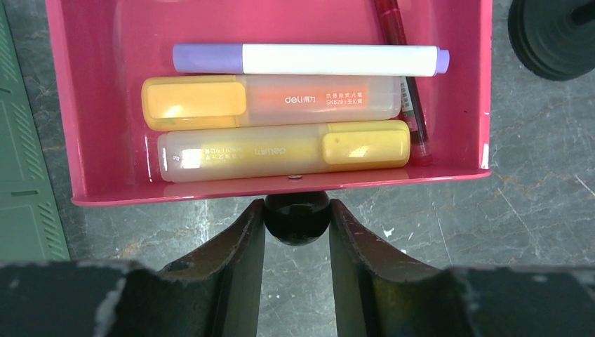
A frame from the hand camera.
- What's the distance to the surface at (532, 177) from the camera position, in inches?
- 12.0in
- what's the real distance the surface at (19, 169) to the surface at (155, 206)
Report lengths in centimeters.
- 9.7cm
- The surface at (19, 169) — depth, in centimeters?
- 22.4cm
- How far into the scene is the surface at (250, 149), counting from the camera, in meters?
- 0.144m
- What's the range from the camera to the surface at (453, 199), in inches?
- 11.6in
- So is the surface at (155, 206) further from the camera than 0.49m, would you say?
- no
